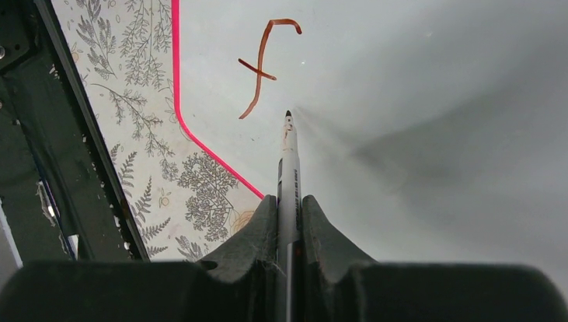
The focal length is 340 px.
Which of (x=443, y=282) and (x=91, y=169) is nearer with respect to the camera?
(x=443, y=282)

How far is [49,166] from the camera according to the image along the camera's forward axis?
13.60 inches

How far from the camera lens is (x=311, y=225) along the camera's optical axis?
10.4 cm

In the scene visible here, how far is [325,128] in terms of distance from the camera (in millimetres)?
200

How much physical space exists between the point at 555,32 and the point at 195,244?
29.2 centimetres

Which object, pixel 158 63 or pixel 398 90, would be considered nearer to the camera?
pixel 398 90

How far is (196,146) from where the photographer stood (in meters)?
0.313

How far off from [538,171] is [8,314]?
0.182 meters

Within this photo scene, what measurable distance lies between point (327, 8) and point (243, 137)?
11.7 cm

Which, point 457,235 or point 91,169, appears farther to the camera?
point 91,169

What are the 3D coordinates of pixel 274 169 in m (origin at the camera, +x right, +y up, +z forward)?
(-0.007, -0.006, 0.239)

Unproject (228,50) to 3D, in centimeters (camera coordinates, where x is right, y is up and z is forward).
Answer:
(-3.2, 6.4, 19.5)

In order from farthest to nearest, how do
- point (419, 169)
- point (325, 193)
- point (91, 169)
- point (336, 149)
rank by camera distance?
1. point (91, 169)
2. point (325, 193)
3. point (336, 149)
4. point (419, 169)

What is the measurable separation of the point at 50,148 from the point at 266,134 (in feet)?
0.851

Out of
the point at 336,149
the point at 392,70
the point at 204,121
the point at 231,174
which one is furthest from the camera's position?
the point at 231,174

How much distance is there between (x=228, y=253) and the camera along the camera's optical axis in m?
0.083

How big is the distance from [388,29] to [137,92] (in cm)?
26.1

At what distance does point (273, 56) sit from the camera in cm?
17.7

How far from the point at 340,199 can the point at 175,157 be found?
167 mm

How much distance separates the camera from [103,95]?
0.333m

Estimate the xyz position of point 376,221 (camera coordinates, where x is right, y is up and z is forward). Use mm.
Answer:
(63, -41, 229)

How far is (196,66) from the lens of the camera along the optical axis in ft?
0.732

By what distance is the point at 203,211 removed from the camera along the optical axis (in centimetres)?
31.0
